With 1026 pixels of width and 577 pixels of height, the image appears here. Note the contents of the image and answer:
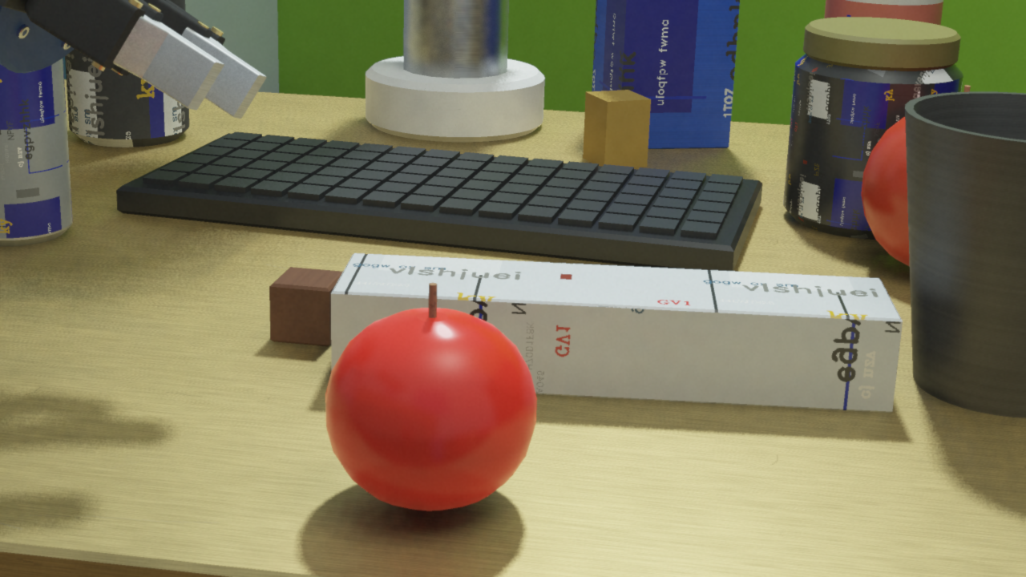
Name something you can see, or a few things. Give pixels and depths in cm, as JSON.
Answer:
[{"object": "box", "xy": [654, 328], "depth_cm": 54.6}]

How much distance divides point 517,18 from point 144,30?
146.40 inches

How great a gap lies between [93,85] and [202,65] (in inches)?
15.83

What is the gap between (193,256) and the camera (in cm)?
70.3

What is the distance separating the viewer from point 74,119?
899mm

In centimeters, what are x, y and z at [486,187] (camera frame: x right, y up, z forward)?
(-1.3, 5.0, 76.9)

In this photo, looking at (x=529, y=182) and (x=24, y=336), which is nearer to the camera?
(x=24, y=336)

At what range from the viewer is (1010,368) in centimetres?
54.3

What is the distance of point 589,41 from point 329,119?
3080 mm

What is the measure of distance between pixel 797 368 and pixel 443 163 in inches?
12.31

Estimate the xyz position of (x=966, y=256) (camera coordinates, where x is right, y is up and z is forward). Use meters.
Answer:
(0.156, 0.011, 0.536)

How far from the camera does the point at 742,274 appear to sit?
58.4cm

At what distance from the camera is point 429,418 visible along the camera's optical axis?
17.16 inches

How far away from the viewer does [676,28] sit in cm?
91.3

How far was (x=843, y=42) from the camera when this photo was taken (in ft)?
2.422

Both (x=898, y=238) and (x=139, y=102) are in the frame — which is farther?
(x=139, y=102)

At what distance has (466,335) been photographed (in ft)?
1.477

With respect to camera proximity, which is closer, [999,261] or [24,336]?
[999,261]
